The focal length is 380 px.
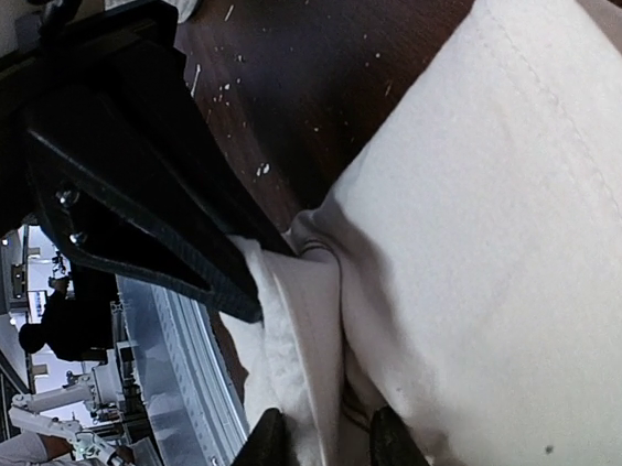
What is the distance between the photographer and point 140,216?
0.09 meters

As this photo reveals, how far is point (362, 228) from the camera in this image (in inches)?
4.12

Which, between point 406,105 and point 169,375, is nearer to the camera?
point 406,105

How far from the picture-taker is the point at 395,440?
0.07 metres

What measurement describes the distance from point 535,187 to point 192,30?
0.27 m

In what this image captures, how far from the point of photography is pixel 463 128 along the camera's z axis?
0.08 m

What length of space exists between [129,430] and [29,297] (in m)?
1.67

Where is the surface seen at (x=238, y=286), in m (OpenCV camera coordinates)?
(-0.019, 0.015, 0.099)

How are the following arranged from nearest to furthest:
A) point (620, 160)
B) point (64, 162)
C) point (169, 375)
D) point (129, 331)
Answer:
point (620, 160) < point (64, 162) < point (169, 375) < point (129, 331)

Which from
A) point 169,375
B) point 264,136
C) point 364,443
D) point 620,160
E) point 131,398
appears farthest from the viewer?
point 131,398

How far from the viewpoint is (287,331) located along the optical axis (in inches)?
3.62

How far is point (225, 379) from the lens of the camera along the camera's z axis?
22.6 cm

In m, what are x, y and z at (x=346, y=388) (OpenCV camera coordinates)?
(0.011, 0.048, 0.108)

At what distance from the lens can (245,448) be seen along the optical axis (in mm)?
72

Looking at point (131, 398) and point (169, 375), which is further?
point (131, 398)

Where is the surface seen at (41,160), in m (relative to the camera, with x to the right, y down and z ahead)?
(-0.072, -0.019, 0.081)

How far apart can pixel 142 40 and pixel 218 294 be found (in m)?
0.09

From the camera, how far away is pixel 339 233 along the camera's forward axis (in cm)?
11.2

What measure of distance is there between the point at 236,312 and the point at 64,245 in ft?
0.22

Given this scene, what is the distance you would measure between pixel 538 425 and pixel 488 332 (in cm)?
2.6

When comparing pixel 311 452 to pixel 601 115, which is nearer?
pixel 601 115

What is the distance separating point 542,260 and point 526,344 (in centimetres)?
1.8

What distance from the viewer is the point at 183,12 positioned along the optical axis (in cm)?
23.1
